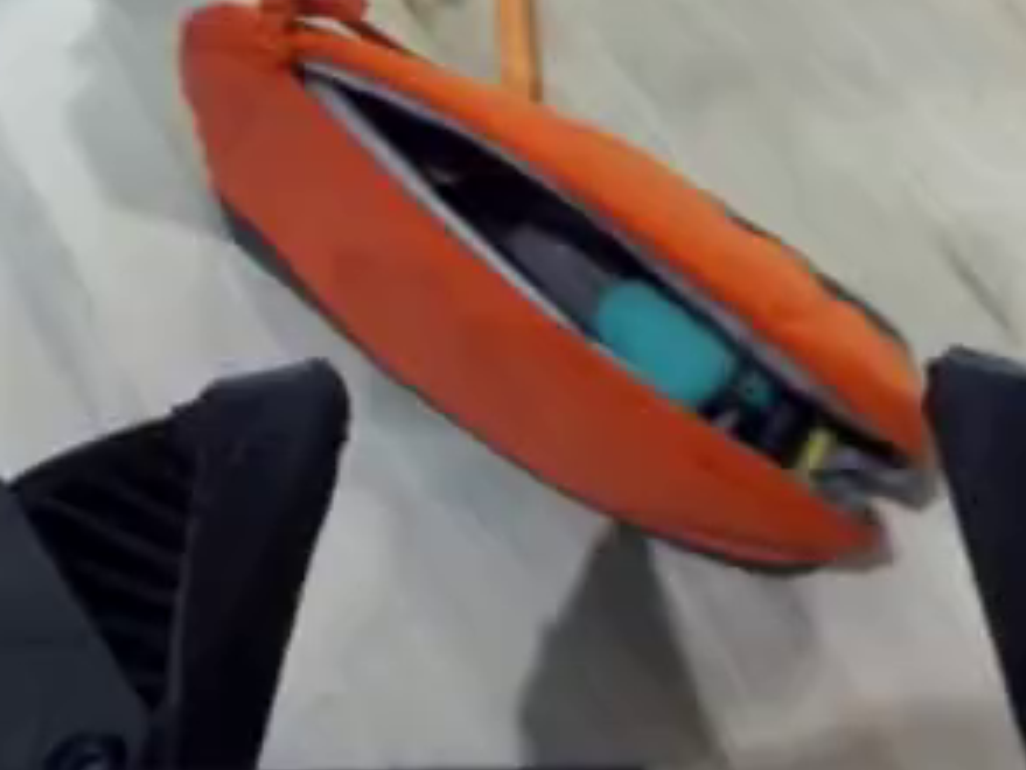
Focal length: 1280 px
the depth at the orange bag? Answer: Approximately 30.3 cm.
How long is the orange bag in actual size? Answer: Approximately 21.9 cm.
